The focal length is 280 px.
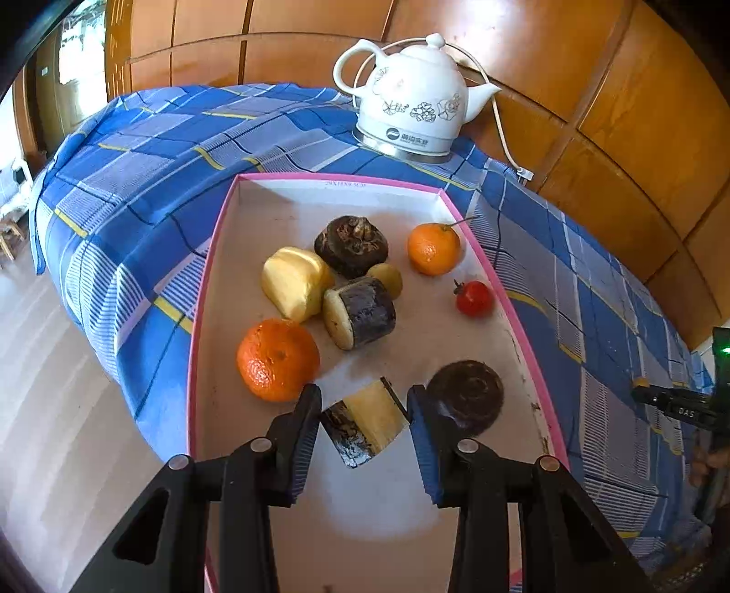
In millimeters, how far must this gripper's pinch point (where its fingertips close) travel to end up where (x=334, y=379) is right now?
24

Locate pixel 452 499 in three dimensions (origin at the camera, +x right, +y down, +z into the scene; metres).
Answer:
(0.024, 0.048, 0.060)

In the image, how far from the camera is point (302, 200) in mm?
224

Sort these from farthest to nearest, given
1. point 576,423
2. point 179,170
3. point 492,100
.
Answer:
point 492,100
point 179,170
point 576,423

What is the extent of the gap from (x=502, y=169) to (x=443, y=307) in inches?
16.59

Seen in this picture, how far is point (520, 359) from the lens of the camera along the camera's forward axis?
0.528 feet

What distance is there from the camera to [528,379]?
15.3cm

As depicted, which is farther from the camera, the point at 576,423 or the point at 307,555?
the point at 576,423

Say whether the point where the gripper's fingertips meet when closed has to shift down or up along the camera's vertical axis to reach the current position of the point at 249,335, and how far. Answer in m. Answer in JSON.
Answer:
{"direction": "up", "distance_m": 0.027}

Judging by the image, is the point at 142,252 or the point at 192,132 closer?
the point at 142,252

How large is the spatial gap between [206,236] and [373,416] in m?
0.18

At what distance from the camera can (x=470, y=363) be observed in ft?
0.48

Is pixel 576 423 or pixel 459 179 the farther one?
pixel 459 179

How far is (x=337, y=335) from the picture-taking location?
0.15 m

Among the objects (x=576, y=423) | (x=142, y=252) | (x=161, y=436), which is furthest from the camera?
(x=576, y=423)

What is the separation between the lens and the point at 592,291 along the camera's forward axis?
29.2cm

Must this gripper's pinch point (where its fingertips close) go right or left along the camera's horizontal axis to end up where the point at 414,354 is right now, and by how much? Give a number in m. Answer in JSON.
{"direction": "right", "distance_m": 0.032}

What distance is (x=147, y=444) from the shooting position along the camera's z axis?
0.397ft

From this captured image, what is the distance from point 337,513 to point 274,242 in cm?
18.0

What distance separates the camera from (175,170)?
215 mm

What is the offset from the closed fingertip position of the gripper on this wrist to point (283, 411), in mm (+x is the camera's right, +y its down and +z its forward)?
(-40, 13, 3)

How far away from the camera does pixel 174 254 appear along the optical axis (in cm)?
16.6

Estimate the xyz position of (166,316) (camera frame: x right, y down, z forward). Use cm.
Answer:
(-12.5, -0.1, 14.8)

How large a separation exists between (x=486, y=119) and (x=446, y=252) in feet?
1.38

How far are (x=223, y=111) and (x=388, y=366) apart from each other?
52.6cm

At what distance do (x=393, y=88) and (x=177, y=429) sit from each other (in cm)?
40.5

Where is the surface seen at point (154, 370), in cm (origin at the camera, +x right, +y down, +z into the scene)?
(-12.8, 3.2, 13.5)
